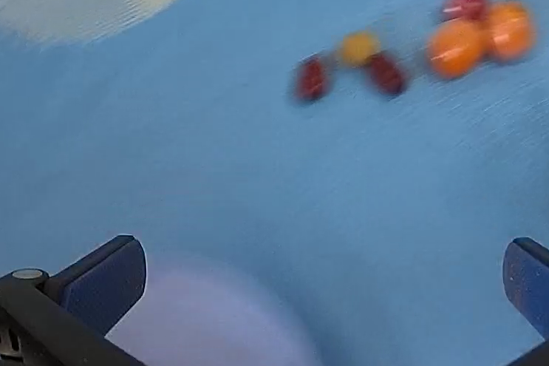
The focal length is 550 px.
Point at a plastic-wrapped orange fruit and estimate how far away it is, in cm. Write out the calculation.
Position in the image: (459, 43)
Endpoints: (437, 28), (474, 65)
Span in pixels = √((474 − 437)² + (65 − 28)²) = 52 px
Real span ≈ 3.6 cm
Depth = focal length × real span / span in pixels = 550 × 3.6 / 52 = 38.1 cm
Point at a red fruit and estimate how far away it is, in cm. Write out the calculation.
Position in the image: (468, 3)
Endpoints: (443, 3), (488, 6)
Span in pixels = √((488 − 443)² + (6 − 3)²) = 45 px
Real span ≈ 3.3 cm
Depth = focal length × real span / span in pixels = 550 × 3.3 / 45 = 40.3 cm
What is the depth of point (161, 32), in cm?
43.6
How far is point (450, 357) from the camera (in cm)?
27.2
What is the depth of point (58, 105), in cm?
41.0
